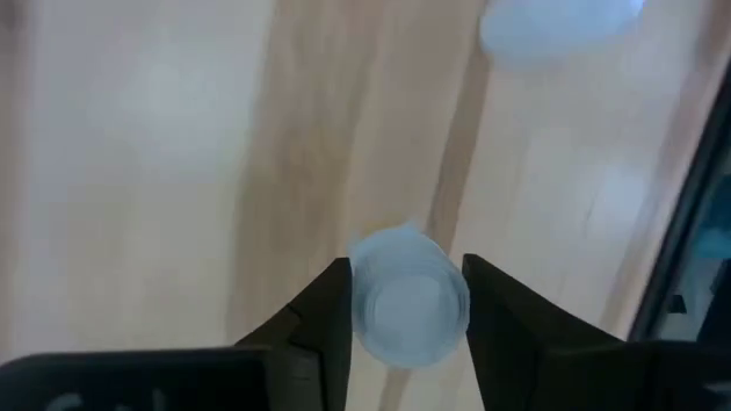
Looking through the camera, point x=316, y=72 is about 167 mm away.
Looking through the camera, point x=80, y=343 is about 172 mm away.
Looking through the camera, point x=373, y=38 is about 168 mm away.
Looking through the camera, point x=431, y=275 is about 93 mm away.
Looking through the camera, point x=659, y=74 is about 194 mm away.
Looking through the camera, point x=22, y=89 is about 150 mm away.
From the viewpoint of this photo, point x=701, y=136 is 206 mm away.
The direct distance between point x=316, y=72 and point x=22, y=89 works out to 117 mm.
